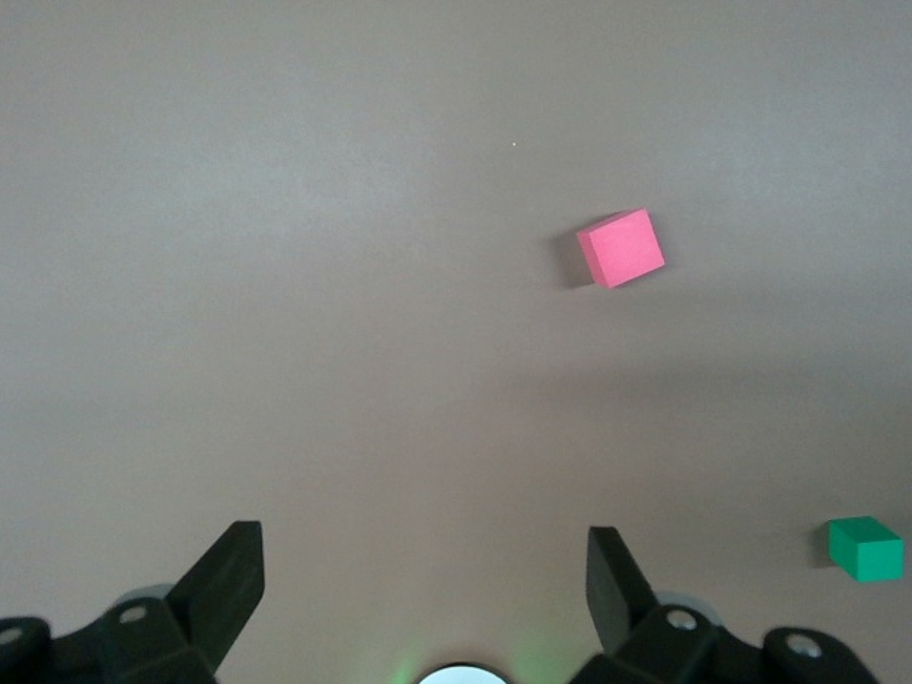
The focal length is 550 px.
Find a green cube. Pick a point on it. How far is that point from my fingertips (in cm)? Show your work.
Where the fingertips would meet: pixel (425, 556), depth ≈ 16.4 cm
Green cube: pixel (865, 549), depth ≈ 60.5 cm
Ahead = object depth - fingertip depth = 60.5 - 16.4 = 44.1 cm
Right of the fingertips ≈ 45.8 cm
Down from the fingertips ≈ 16.0 cm
Total distance = √(ahead² + right² + down²) = √(44.1² + 45.8² + 16.0²) = 65.6 cm
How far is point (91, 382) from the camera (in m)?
0.638
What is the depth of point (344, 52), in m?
0.559
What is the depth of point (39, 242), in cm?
60.5
